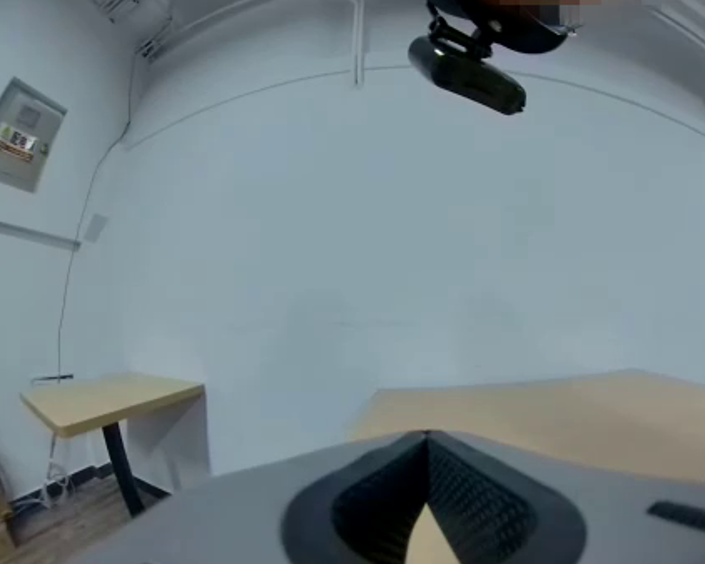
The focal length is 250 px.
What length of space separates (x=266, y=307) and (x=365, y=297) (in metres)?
0.342

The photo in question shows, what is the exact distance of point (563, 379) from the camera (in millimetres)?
601

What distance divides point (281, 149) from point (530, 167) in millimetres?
906

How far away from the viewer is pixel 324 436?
2.574 feet

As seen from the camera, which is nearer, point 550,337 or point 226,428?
point 550,337

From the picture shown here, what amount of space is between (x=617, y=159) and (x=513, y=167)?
0.519 meters

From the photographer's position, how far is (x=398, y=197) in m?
0.810

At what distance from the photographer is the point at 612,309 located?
1.937 feet

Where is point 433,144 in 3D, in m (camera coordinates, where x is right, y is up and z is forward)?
(0.258, 0.490, 0.804)

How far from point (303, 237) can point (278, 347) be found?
376 mm

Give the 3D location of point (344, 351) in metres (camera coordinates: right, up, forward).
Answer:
(-0.029, -0.220, 0.798)

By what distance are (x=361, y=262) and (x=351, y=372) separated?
1.164 ft

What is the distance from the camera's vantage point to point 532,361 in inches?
25.63

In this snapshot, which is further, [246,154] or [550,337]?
[246,154]

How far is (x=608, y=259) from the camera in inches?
24.11

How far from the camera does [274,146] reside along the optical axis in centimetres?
94.0

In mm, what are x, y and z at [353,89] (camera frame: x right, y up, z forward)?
(-35, 757, 901)

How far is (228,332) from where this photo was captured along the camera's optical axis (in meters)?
0.903

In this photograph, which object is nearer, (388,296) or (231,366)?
(388,296)

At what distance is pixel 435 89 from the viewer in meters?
0.829

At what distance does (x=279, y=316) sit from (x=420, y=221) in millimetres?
556
